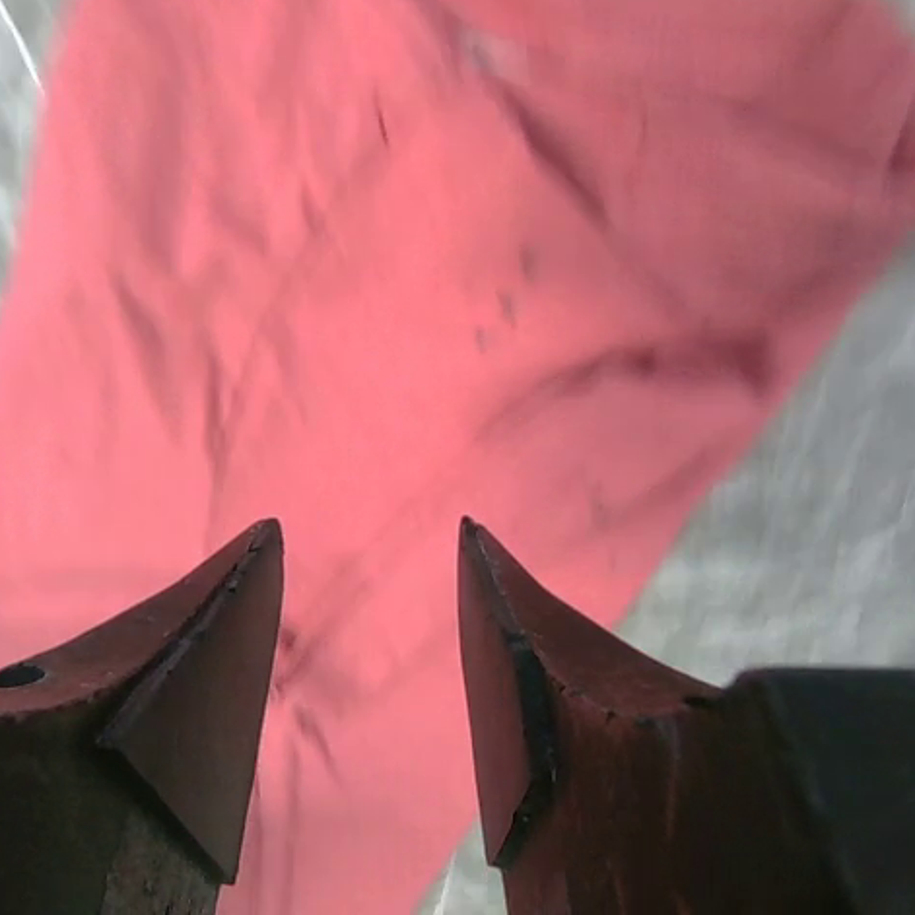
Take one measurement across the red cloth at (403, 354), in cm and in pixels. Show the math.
Physical size ≈ 25.1 cm
Edge pixels: (51, 84), (662, 554)
Apparent size = √((662 − 51)² + (554 − 84)²) = 771 px
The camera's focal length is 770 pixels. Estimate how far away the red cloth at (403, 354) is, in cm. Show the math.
Depth = focal length × physical size / apparent size = 770 × 25.1 / 771 = 25.1 cm
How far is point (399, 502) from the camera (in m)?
0.27
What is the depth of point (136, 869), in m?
0.07
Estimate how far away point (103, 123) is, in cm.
24.5
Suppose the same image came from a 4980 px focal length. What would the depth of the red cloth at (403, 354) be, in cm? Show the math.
Depth = focal length × physical size / apparent size = 4980 × 25.1 / 771 = 162.1 cm
